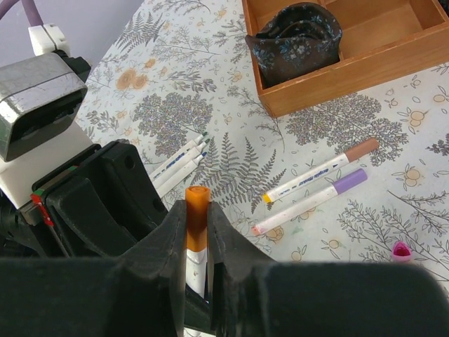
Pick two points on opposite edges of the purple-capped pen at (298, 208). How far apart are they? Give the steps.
Physical size: about 12.1 cm
Edges: (254, 233), (365, 172)
Size in pixels = sqrt((365 - 254)^2 + (233 - 172)^2) = 127 px
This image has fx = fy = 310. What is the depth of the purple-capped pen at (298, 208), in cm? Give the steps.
Depth = focal length * physical size / size in pixels = 310 * 12.1 / 127 = 29.5 cm
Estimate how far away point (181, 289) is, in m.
0.105
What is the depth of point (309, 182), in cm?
31.1
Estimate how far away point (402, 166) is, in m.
0.277
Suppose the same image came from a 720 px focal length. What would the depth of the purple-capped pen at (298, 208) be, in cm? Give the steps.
Depth = focal length * physical size / size in pixels = 720 * 12.1 / 127 = 68.6 cm
